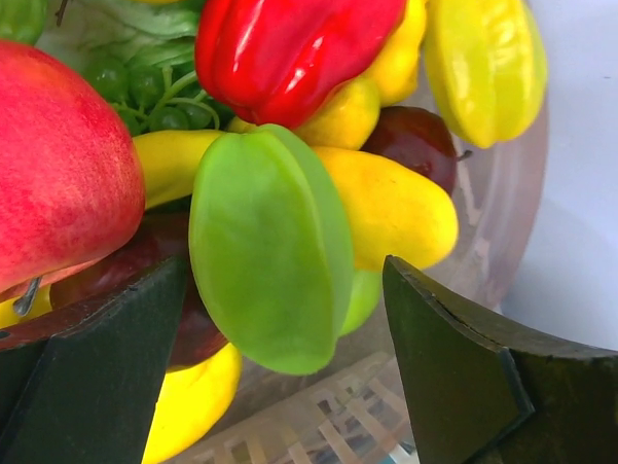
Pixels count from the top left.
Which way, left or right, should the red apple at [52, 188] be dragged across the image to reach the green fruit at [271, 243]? right
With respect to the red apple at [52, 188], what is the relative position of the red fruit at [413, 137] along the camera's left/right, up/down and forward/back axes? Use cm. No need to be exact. right: 13 centimeters; up: 4 centimeters; forward: 12 centimeters
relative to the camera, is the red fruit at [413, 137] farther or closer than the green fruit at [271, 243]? farther
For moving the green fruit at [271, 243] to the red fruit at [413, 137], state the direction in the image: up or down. up
